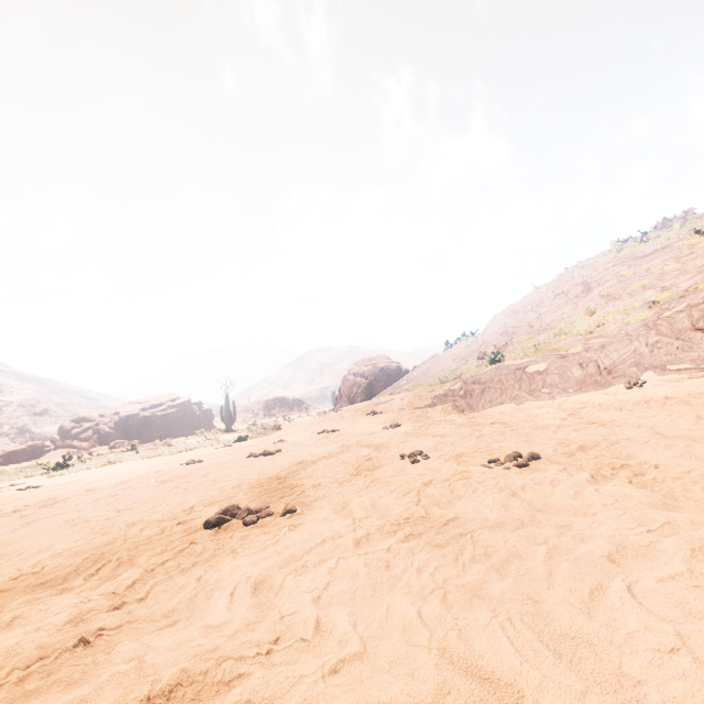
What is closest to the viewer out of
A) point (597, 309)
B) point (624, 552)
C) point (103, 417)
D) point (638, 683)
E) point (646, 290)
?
point (638, 683)

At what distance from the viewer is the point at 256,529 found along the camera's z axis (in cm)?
285

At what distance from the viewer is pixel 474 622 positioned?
1.38 meters

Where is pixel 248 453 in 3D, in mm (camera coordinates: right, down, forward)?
(-2582, 2527, 8742)

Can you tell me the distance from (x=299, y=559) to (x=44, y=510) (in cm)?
531

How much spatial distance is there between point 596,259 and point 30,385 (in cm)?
9572

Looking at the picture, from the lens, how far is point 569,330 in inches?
415

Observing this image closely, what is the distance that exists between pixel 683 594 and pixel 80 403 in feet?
313

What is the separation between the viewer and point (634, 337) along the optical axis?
27.0ft

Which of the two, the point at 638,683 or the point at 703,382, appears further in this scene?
the point at 703,382

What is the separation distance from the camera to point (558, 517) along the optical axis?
2203mm

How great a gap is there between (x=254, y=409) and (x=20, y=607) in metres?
48.4

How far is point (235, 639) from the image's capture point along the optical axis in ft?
4.85

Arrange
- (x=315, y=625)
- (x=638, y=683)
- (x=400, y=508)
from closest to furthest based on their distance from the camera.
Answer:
(x=638, y=683) → (x=315, y=625) → (x=400, y=508)

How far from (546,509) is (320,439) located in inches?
283

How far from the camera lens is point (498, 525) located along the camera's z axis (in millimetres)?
2273

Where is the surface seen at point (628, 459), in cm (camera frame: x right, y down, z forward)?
(267, 103, 340)

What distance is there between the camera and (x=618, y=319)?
31.3 feet

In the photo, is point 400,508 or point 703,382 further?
point 703,382

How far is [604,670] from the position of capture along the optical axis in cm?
109

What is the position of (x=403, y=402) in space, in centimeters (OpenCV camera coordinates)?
(175, 171, 1205)

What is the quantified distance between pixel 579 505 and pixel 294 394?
76126 millimetres

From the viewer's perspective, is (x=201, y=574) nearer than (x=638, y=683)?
No
